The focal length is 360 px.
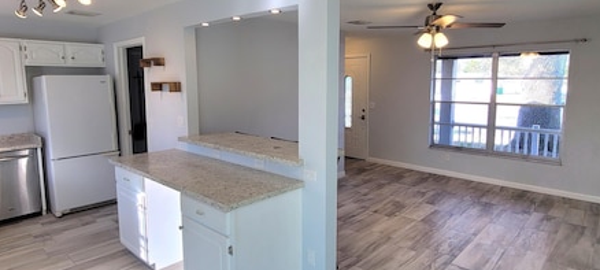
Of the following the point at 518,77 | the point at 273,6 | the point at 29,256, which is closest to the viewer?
the point at 273,6

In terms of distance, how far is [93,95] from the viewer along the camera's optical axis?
445 cm

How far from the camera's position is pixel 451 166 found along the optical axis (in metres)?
6.11

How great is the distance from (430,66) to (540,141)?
1957mm

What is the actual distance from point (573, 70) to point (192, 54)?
4876mm

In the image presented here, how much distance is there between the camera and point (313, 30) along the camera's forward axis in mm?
2402

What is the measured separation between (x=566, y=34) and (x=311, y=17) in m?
4.26

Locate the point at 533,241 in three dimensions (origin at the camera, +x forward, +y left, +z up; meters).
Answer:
(3.72, -2.34, -1.07)

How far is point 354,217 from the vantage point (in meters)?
4.35

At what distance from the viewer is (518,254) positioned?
3469 millimetres

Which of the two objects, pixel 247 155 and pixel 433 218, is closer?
pixel 247 155

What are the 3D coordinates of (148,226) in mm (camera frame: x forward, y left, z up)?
(3075, 1279, -770)

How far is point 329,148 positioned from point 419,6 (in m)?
2.31

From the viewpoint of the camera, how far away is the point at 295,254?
2637mm

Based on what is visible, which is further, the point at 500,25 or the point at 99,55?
the point at 99,55

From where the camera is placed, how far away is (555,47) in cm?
495

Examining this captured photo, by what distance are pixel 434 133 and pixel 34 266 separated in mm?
5720

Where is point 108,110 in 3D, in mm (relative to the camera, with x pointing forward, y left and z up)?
(4585, 2428, 317)

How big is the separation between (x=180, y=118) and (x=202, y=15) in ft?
3.68

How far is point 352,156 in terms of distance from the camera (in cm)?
744

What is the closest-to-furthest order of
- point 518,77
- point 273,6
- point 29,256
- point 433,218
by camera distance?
point 273,6 < point 29,256 < point 433,218 < point 518,77

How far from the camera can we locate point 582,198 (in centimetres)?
497

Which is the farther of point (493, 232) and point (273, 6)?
point (493, 232)
